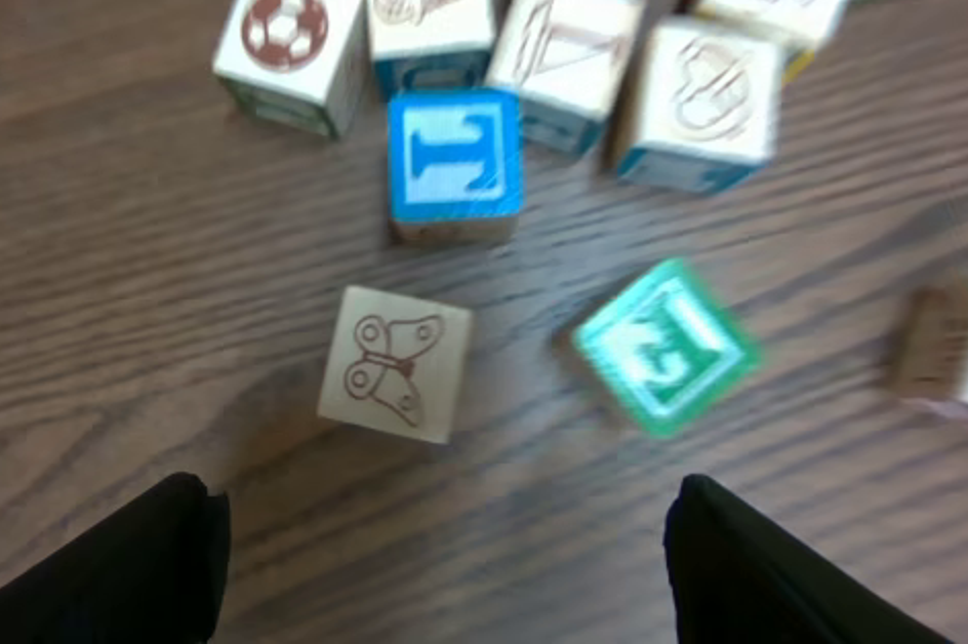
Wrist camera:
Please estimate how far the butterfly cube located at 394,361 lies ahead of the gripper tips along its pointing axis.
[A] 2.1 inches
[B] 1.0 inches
[A] 2.1 inches
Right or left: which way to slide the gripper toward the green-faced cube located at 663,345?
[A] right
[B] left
[A] right
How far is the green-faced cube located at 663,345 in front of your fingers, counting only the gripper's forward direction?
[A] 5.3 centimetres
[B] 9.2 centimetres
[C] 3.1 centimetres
[A] 5.3 centimetres
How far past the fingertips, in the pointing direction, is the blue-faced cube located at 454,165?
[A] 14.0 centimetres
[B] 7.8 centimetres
[B] 7.8 centimetres
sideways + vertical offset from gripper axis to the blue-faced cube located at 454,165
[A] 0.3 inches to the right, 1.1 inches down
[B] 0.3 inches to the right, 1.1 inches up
[B] 0.3 inches to the right, 1.1 inches up
